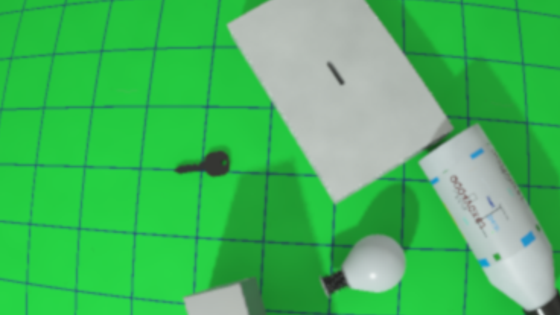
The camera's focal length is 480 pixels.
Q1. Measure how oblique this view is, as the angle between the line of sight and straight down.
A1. 12°

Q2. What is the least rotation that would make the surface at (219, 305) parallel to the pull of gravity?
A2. 90°

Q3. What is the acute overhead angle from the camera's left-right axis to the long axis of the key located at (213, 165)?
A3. 7°

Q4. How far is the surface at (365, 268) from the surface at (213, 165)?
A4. 5.3 in

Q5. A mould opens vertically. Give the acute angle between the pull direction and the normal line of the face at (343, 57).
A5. 0°

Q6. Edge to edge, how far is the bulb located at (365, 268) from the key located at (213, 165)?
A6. 4.0 in

